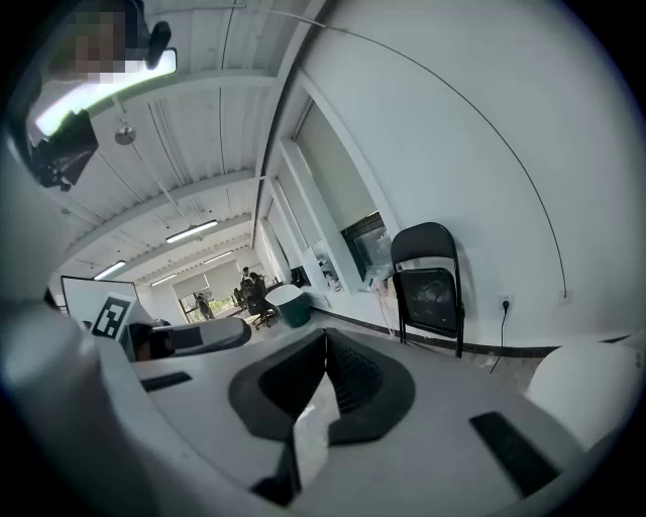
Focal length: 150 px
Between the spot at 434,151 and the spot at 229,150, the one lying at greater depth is the spot at 229,150.
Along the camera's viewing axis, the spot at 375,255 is 1.68m out.
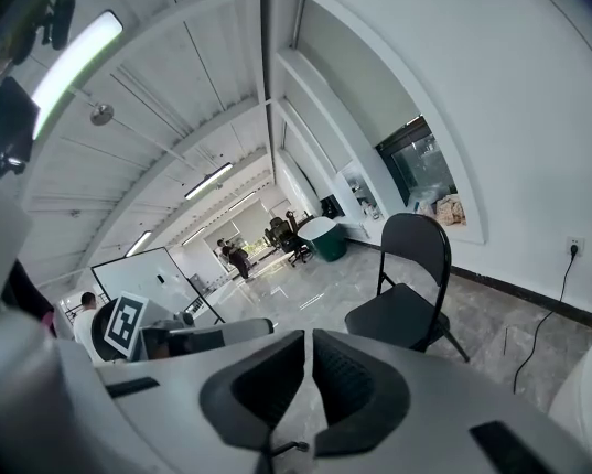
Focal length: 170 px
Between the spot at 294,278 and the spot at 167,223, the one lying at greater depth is the spot at 167,223.
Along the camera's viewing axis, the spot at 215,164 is 3.43m out.
